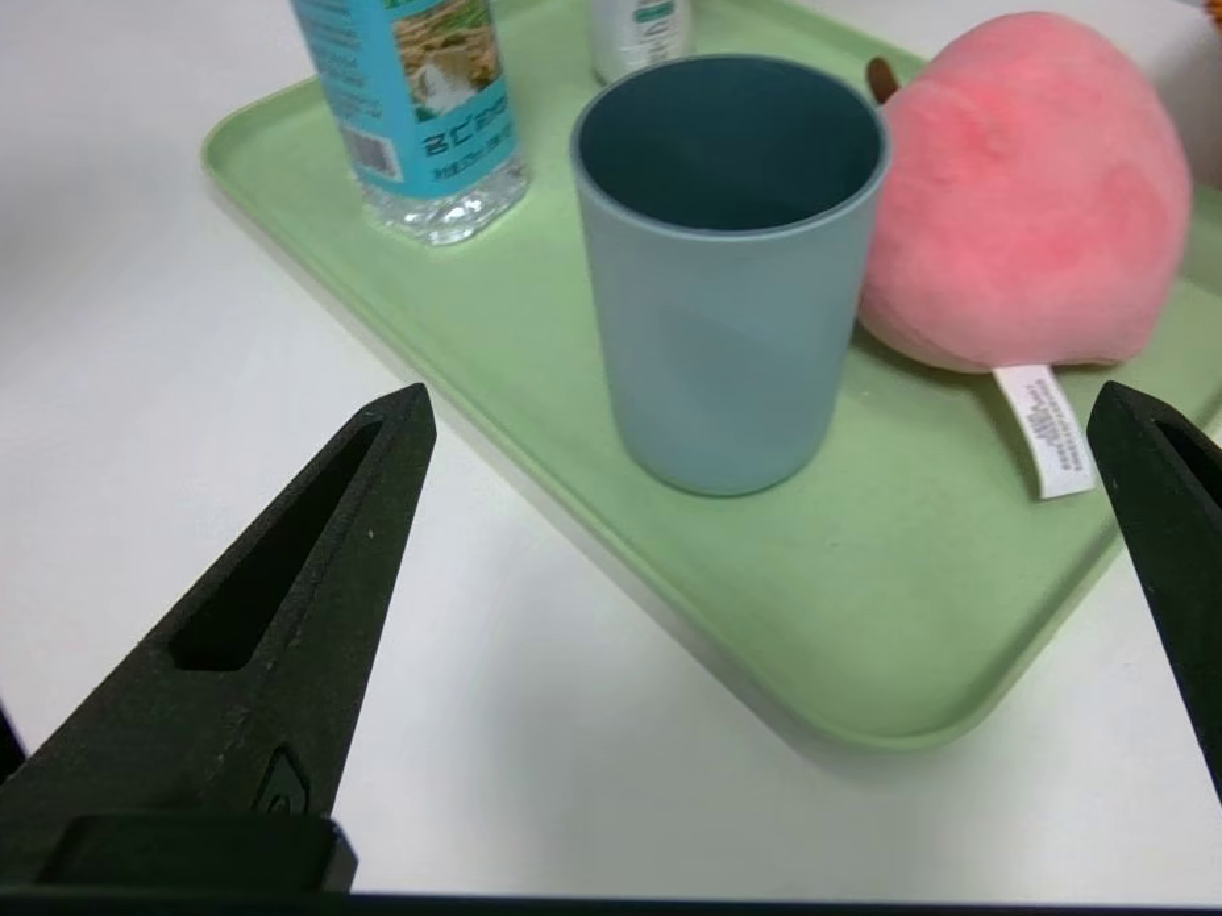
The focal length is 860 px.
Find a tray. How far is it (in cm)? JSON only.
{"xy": [955, 600], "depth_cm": 23.7}
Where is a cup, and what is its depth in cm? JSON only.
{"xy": [724, 271], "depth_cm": 17.6}
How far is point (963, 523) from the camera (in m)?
0.252
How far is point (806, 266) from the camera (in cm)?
18.1
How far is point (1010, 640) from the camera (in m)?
0.229
